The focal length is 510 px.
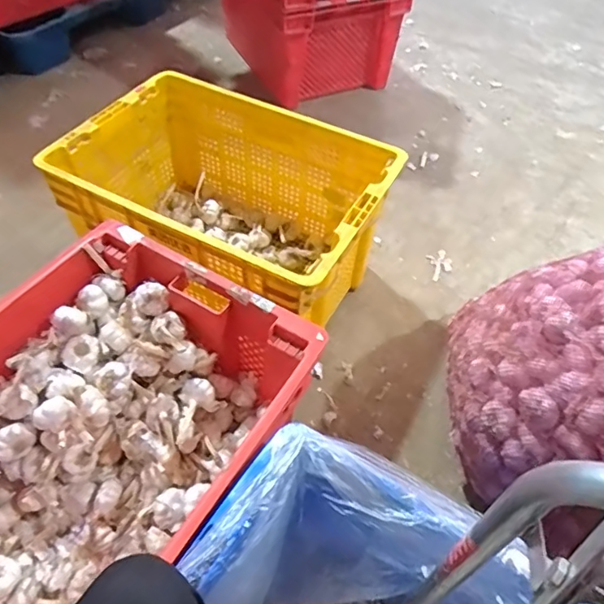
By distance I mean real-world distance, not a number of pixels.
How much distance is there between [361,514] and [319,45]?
1398 mm

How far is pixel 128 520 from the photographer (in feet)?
2.492

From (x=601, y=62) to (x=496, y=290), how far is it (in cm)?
175.9

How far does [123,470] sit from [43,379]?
0.623 feet

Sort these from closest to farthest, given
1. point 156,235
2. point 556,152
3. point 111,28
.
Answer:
point 156,235, point 556,152, point 111,28

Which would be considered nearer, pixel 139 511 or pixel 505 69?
pixel 139 511

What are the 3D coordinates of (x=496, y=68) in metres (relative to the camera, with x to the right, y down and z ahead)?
(0.734, -0.882, 1.934)

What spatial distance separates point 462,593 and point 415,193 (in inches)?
42.55

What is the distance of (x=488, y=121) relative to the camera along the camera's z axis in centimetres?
169.7

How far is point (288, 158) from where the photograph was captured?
3.812 feet

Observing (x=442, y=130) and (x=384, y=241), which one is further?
(x=442, y=130)

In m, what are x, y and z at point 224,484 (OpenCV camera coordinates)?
(-0.088, 0.207, 0.590)

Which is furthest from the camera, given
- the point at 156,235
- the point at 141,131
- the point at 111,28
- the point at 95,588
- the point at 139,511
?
the point at 111,28

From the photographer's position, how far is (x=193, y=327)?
824 millimetres

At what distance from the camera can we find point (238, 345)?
836 millimetres

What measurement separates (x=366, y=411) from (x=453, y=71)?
145.1cm

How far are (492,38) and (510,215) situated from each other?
3.585 feet

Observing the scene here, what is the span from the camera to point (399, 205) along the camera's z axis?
1.429 metres

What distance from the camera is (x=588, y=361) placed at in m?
0.647

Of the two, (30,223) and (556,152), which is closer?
(30,223)

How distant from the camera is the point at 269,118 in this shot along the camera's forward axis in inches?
43.25

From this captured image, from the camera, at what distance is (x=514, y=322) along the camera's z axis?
0.774 m

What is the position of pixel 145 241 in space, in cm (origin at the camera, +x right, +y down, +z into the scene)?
(-25.3, -9.9, 83.1)
